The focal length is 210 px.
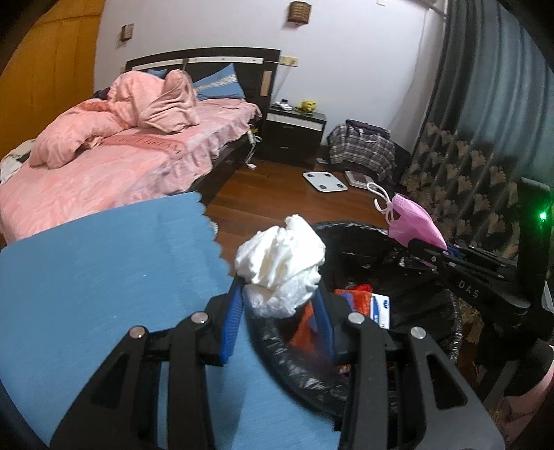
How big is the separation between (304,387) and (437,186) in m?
1.729

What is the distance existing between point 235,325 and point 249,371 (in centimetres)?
15.5

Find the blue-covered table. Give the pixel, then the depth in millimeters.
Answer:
(104, 277), 230 millimeters

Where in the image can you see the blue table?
[87,277]

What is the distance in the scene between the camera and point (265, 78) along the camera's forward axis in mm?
1645

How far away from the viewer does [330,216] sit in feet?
4.504

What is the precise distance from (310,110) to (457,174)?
4.454ft

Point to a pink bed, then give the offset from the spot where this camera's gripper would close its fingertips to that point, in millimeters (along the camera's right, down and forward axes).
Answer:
(104, 163), offset (-656, -279, 445)

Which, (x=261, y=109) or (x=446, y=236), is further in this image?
(x=261, y=109)

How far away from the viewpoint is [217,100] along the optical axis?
4.927 feet

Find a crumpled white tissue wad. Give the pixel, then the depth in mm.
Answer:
[281, 267], 93 mm

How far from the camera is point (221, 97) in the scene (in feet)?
5.077

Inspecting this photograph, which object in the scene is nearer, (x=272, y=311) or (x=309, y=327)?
(x=272, y=311)

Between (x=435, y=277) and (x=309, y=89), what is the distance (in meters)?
1.980

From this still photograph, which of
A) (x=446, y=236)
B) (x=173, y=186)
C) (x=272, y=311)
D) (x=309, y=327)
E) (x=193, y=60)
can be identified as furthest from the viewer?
(x=193, y=60)

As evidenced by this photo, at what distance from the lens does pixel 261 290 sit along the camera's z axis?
95mm

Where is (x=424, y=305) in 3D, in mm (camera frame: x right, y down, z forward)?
(267, 143, 304)

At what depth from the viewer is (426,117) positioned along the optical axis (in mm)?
1406

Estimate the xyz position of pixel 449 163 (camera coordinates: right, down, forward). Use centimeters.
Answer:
(127.9, -48.0, 115.2)

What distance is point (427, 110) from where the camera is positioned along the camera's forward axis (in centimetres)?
136.1

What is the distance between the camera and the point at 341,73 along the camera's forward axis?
5.086 ft

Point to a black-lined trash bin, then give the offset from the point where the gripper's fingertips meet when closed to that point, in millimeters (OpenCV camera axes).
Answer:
[447, 312], offset (286, 108, 124)
